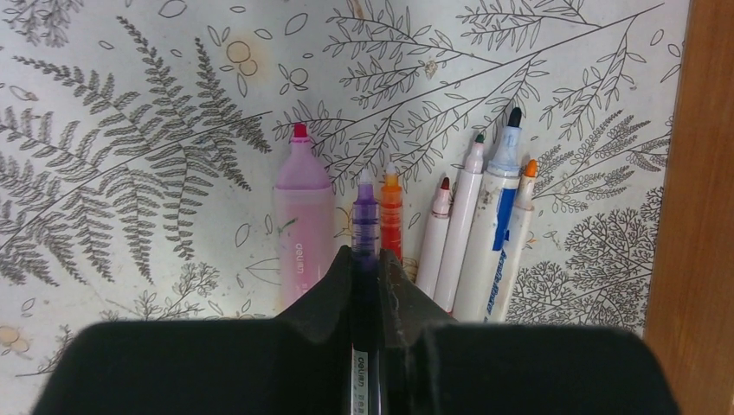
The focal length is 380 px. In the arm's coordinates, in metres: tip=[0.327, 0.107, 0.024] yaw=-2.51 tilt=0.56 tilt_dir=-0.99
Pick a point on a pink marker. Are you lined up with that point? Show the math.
Pink marker: at (304, 196)
Where the gripper would land: (368, 257)
Error right in the picture: about -0.025 m
Error up in the picture: about 0.023 m
Picture right, in the arm's axes = (cos(yaw), sin(yaw)) = (cos(-2.51), sin(-2.51)) = (-0.807, -0.590)
Picture up, in the arm's axes = (-sin(yaw), cos(yaw)) = (0.590, -0.807)
Move = error right * picture right + error up * picture up = -0.025 * (-0.807, -0.590) + 0.023 * (0.590, -0.807) = (0.034, -0.004) m
New position = tip + move = (0.327, 0.107) + (0.034, -0.004) = (0.361, 0.103) m
Length of the move = sqrt(0.034^2 + (-0.004)^2) = 0.034 m
Lined up (within 0.02 m)? 0.034 >= 0.02, so no
